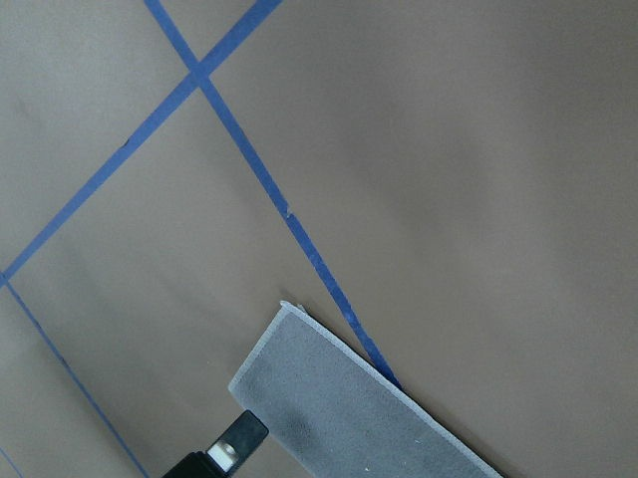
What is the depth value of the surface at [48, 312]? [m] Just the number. 0.498
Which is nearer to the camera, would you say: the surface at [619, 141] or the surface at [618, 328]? surface at [619, 141]
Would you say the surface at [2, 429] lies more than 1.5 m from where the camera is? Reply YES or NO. NO.
